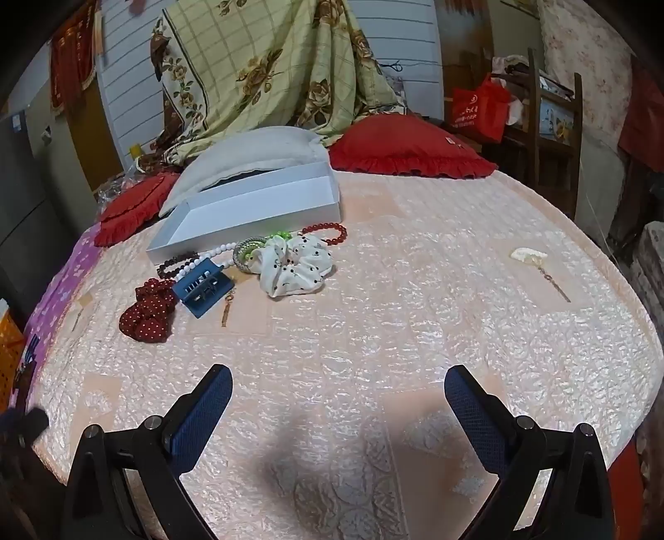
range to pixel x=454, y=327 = 21 cm
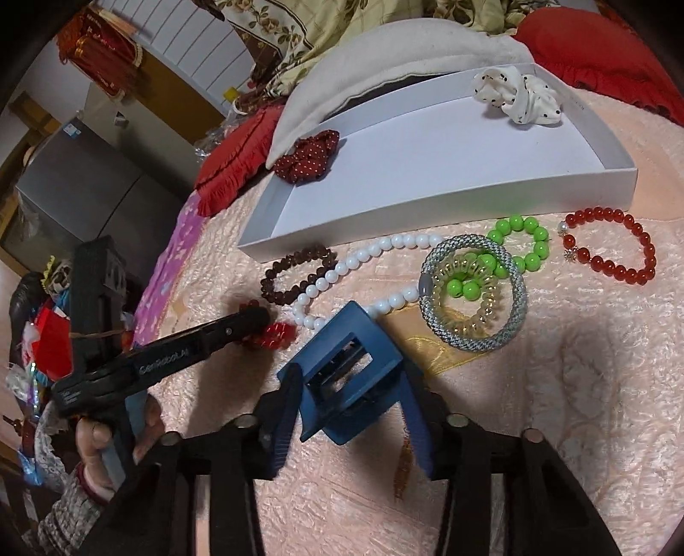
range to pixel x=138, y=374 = 10 cm
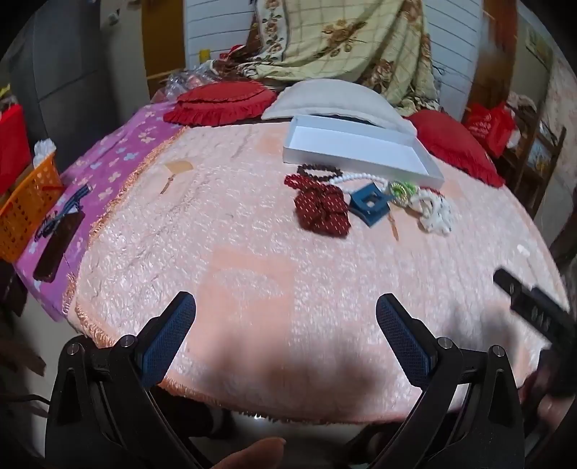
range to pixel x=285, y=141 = 40 cm
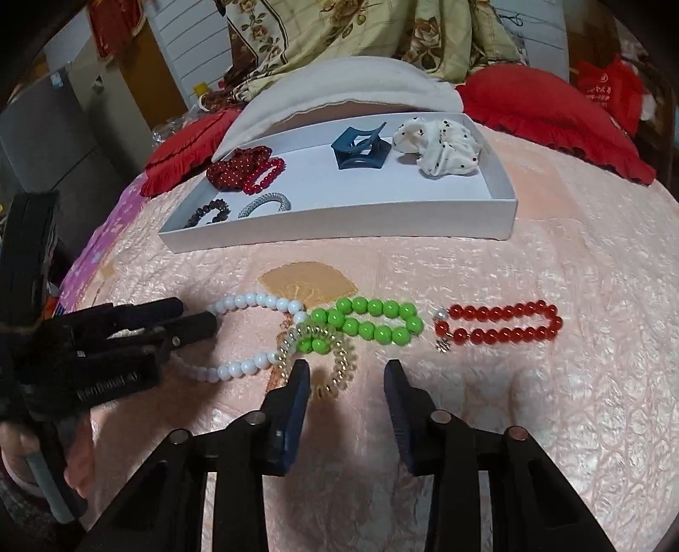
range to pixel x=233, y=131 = 37 cm
